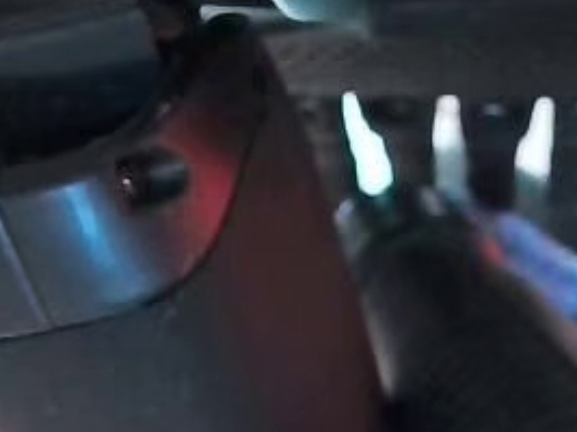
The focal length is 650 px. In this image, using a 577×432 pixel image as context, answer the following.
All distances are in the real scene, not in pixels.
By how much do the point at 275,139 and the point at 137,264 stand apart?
0.019m

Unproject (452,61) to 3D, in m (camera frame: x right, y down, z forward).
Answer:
(0.021, -0.020, 0.083)

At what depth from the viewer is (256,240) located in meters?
0.064

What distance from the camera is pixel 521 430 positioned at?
7.0cm

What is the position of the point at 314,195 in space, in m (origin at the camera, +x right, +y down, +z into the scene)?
(0.003, -0.002, 0.072)

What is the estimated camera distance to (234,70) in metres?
0.066

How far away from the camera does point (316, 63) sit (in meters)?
0.092

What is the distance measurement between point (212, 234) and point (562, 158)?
0.091 m

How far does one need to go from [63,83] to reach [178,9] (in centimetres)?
1.2

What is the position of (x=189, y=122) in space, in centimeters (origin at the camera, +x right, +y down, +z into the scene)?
(-0.8, -0.8, 6.1)

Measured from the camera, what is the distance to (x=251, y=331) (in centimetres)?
6.4

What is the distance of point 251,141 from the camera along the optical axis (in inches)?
2.59

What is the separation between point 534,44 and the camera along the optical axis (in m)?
0.074

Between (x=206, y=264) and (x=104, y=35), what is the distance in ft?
0.068

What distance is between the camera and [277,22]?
0.079 m

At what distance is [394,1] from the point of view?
6.6cm
